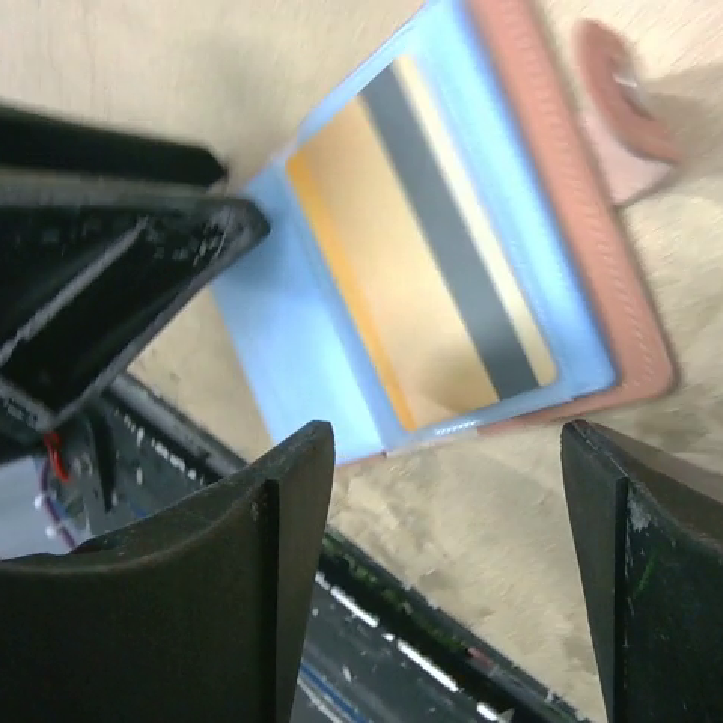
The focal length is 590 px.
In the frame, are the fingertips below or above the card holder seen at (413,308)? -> below
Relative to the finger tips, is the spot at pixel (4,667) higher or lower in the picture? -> lower
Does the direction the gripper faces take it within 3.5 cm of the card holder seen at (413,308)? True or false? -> true
